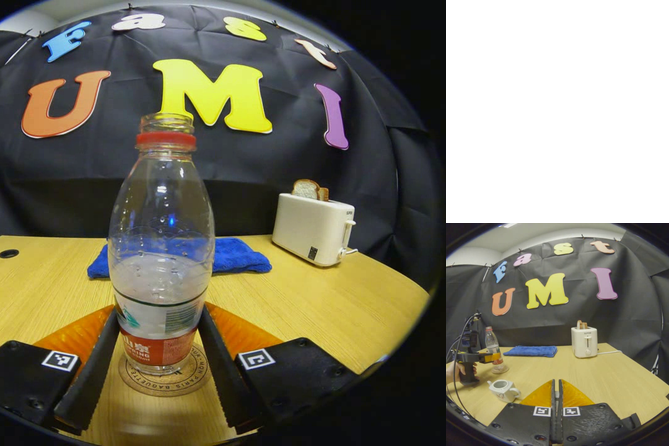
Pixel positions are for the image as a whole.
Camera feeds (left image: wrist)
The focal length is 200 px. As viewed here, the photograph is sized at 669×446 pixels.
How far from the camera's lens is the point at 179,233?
3.25 inches

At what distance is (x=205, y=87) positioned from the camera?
440 mm

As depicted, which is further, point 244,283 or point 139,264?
point 244,283

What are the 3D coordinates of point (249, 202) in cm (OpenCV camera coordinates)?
(7.7, -6.6, 56.3)

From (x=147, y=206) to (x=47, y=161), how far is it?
20.19 inches

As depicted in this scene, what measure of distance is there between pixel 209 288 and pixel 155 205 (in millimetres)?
233

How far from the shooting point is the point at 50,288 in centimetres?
18.9

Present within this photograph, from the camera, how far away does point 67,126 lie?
1.110 feet

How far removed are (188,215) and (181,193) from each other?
0.037ft

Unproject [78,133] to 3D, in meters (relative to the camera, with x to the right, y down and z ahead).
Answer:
(-0.340, -0.271, 0.354)

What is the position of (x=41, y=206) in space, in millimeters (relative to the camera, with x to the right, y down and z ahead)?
(-475, -57, 363)

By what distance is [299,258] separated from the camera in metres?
0.43

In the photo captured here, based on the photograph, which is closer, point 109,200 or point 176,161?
point 176,161

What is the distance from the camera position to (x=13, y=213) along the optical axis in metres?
0.34

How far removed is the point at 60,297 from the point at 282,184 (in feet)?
2.06

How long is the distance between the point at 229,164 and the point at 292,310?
1.369 feet

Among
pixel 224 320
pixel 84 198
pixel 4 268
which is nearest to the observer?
pixel 224 320

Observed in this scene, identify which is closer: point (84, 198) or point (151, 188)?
point (151, 188)

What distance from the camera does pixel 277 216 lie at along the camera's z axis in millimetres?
507

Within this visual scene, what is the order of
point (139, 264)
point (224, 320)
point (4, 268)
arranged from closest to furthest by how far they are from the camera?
point (139, 264) → point (224, 320) → point (4, 268)

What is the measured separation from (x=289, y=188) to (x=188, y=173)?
22.54 inches

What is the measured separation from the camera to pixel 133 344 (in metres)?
0.09

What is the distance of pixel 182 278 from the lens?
0.09 meters
